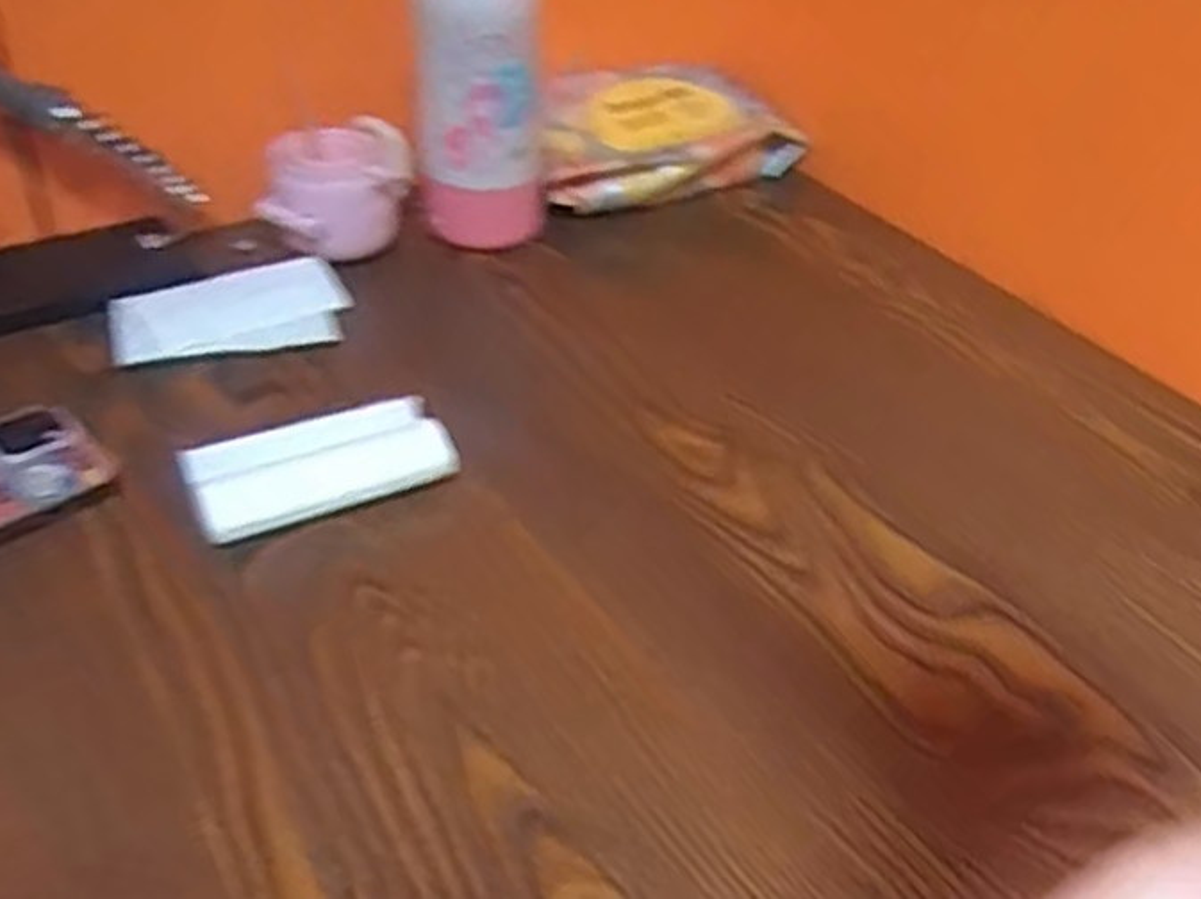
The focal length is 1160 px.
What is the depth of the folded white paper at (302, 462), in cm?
52.1
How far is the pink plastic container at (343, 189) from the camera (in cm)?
66.0
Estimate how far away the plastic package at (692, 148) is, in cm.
76.6
